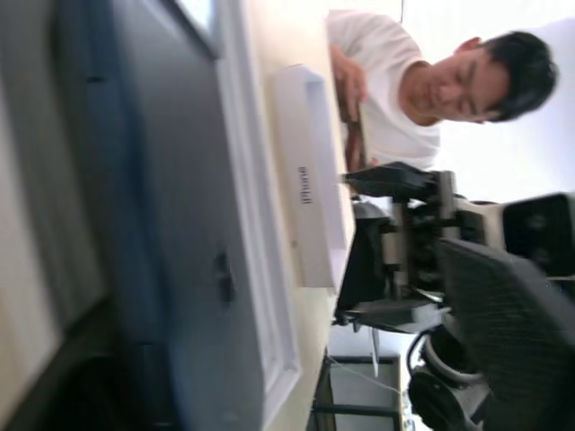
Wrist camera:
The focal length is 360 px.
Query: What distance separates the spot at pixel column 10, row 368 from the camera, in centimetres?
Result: Approximately 8.7 cm
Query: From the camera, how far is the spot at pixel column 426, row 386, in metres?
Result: Approximately 0.352 m
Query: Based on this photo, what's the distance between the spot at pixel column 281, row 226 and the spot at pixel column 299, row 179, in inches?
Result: Approximately 2.2 in
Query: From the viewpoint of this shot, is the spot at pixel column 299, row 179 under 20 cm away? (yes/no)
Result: No
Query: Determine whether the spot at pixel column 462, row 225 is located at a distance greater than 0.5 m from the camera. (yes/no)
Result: No
